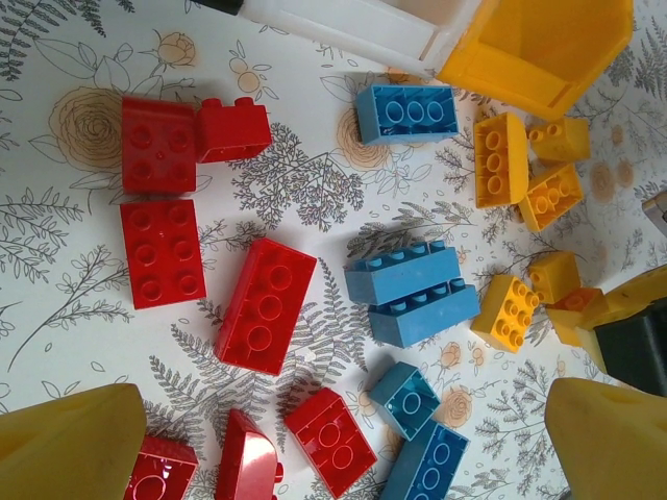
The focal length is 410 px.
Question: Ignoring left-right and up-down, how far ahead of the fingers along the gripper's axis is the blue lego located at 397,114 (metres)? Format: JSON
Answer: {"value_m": 0.193}

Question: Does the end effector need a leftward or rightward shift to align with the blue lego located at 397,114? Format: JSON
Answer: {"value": "right"}

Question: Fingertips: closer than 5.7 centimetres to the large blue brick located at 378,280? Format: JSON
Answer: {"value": false}

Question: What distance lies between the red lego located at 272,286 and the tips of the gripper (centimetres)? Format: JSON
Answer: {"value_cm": 11.9}

